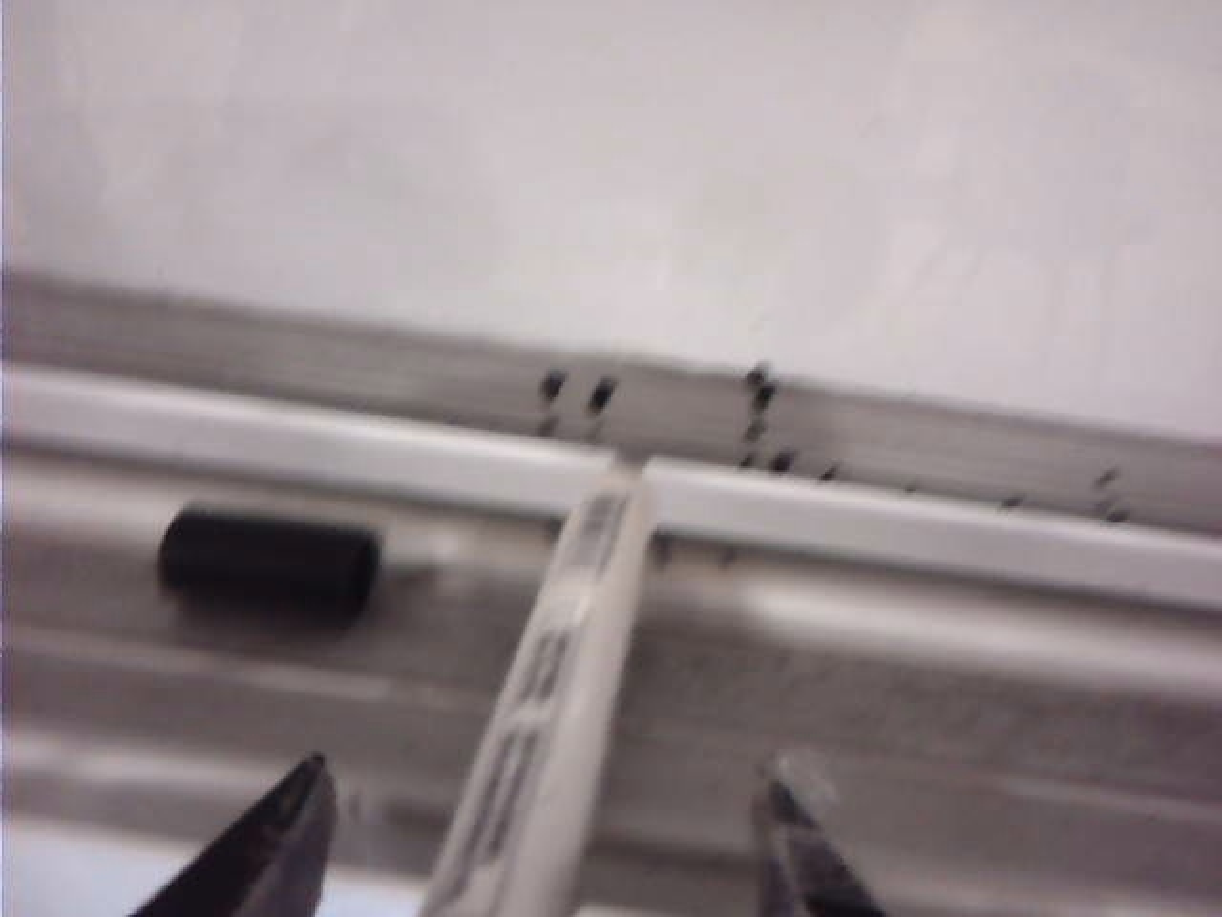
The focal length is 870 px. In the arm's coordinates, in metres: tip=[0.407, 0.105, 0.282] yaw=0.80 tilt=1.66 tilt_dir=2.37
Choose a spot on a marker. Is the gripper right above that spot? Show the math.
Marker: pixel (556, 709)
Going straight down, the gripper lands at: (540, 793)
Offset right in the image ≈ 0.000 m
Offset up in the image ≈ 0.013 m
Image right, in the arm's axes = (cos(yaw), sin(yaw)) = (cos(0.80), sin(0.80)) = (0.697, 0.717)
Image up, in the arm's axes = (-sin(yaw), cos(yaw)) = (-0.717, 0.697)
Move = offset right · image right + offset up · image up = 0.000 · (0.697, 0.717) + 0.013 · (-0.717, 0.697) = (-0.009, 0.009) m
Goal = tip + move = (0.407, 0.105) + (-0.009, 0.009) = (0.398, 0.114) m
Length of the move = √((-0.009)² + 0.009²) = 0.013 m
Lined up (within 0.02 m)? 0.013 < 0.02, so yes
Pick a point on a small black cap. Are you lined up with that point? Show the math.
Small black cap: pixel (270, 558)
Going straight down, the gripper lands at: (540, 793)
Offset right in the image ≈ -0.050 m
Offset up in the image ≈ 0.052 m
Image right, in the arm's axes = (cos(yaw), sin(yaw)) = (cos(0.80), sin(0.80)) = (0.697, 0.717)
Image up, in the arm's axes = (-sin(yaw), cos(yaw)) = (-0.717, 0.697)
Move = offset right · image right + offset up · image up = -0.050 · (0.697, 0.717) + 0.052 · (-0.717, 0.697) = (-0.072, 0.000) m
Goal = tip + move = (0.407, 0.105) + (-0.072, 0.000) = (0.335, 0.105) m
Length of the move = √((-0.072)² + 0.000²) = 0.072 m
Lined up (within 0.02 m)? 0.072 ≥ 0.02, so no
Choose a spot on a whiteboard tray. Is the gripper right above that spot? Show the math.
Whiteboard tray: pixel (993, 633)
Going straight down, the gripper lands at: (540, 793)
Offset right in the image ≈ 0.075 m
Offset up in the image ≈ 0.059 m
Image right, in the arm's axes = (cos(yaw), sin(yaw)) = (cos(0.80), sin(0.80)) = (0.697, 0.717)
Image up, in the arm's axes = (-sin(yaw), cos(yaw)) = (-0.717, 0.697)
Move = offset right · image right + offset up · image up = 0.075 · (0.697, 0.717) + 0.059 · (-0.717, 0.697) = (0.010, 0.095) m
Goal = tip + move = (0.407, 0.105) + (0.010, 0.095) = (0.417, 0.200) m
Length of the move = √(0.010² + 0.095²) = 0.096 m
Lined up (within 0.02 m)? 0.096 ≥ 0.02, so no
